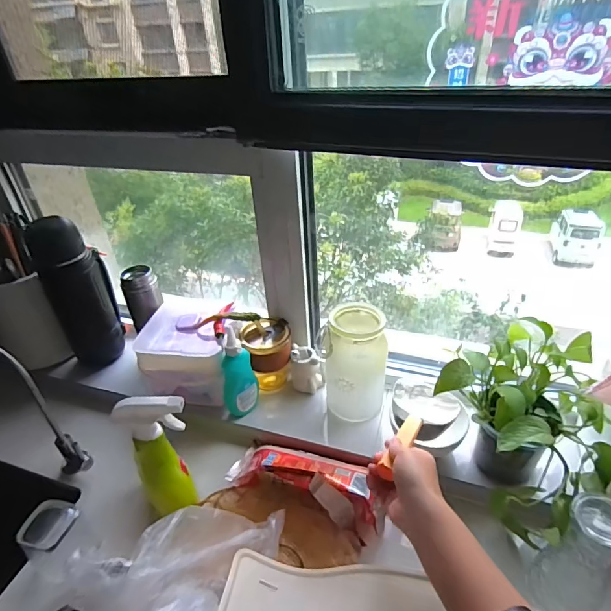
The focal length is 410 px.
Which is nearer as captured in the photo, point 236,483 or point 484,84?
point 484,84

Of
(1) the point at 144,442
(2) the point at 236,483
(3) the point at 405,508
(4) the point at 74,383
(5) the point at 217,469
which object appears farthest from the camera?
(4) the point at 74,383

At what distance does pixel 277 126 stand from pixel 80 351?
23.25 inches

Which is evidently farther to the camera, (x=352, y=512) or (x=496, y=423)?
(x=352, y=512)

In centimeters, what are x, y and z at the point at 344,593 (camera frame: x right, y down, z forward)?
(4.6, 33.7, 48.3)

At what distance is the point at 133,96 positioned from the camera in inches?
30.47

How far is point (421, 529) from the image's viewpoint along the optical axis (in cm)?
39.2

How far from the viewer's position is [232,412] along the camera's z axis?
2.308 ft

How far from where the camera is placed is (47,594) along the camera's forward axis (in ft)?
1.815

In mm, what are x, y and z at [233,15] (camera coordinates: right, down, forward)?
(-75, -299, 427)

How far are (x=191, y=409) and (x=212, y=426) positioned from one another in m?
0.046

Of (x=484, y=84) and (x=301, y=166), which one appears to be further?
(x=301, y=166)

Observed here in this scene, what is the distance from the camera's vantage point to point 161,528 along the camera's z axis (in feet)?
1.500

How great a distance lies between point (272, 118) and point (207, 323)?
357mm

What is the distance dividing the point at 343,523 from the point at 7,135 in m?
0.881

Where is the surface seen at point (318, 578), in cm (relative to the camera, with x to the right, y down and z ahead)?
(1.5, 32.8, 49.8)

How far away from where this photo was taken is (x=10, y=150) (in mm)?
785

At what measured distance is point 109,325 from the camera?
32.12 inches

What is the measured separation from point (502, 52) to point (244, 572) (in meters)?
0.656

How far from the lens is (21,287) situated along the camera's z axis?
2.470 feet

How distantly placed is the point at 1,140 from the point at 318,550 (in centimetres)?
87.9

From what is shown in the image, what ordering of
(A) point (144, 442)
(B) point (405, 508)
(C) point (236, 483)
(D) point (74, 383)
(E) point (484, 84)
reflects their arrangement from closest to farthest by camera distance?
(B) point (405, 508) < (E) point (484, 84) < (A) point (144, 442) < (C) point (236, 483) < (D) point (74, 383)

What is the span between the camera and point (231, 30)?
0.435 meters
